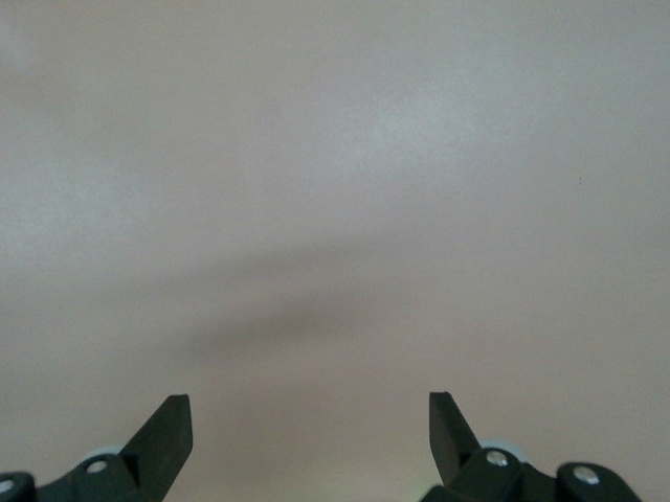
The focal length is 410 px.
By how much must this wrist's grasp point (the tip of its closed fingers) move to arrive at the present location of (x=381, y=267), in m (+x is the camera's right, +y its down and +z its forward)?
(0.077, -0.038, 0.448)

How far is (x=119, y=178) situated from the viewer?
1.998 feet

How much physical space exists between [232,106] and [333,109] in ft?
0.478

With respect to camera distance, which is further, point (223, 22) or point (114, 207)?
point (114, 207)

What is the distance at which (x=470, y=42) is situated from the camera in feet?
1.820

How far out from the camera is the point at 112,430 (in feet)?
2.227

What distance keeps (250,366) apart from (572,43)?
2.181 ft

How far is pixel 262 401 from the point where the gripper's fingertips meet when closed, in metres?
0.537

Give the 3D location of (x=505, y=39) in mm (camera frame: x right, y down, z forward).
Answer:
(230, -294, 552)

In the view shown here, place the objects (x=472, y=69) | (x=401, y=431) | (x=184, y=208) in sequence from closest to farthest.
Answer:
(x=472, y=69)
(x=184, y=208)
(x=401, y=431)

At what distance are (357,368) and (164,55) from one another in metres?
0.547

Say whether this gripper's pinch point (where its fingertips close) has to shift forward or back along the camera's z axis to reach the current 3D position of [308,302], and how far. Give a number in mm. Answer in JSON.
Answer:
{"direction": "forward", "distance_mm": 463}

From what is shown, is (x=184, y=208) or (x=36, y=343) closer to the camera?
(x=184, y=208)

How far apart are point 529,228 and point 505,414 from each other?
0.979ft

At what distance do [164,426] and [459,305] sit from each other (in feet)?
1.770

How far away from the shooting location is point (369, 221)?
0.601 m

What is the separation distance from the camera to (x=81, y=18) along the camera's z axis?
57.4cm

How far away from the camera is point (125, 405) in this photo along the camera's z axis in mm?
670

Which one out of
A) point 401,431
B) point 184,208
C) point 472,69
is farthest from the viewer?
point 401,431

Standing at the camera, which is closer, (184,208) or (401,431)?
(184,208)

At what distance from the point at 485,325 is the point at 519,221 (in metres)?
0.166

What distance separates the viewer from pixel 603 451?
64.3cm

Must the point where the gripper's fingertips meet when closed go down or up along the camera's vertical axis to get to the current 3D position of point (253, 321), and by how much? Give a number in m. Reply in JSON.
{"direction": "down", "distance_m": 0.049}

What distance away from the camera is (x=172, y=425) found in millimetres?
137

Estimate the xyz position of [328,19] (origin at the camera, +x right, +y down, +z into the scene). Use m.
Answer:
(-0.013, -0.325, 0.559)

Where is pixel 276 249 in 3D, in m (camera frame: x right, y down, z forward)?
(-0.092, -0.005, 0.615)

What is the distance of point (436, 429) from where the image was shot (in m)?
0.157
